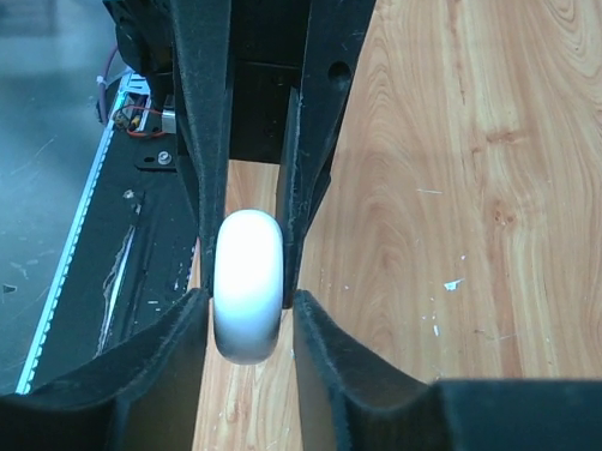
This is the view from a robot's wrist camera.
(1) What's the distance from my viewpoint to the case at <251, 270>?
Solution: Maybe 0.132m.
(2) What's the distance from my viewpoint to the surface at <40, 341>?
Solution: Maybe 0.386m.
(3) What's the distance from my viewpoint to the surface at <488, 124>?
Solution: Maybe 0.475m.
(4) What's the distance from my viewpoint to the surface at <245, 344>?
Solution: Maybe 0.133m.
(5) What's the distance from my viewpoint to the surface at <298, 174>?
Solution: Maybe 0.159m.
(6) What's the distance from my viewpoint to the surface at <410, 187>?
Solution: Maybe 0.444m.
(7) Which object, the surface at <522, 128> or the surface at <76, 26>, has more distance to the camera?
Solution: Looks like the surface at <76, 26>.
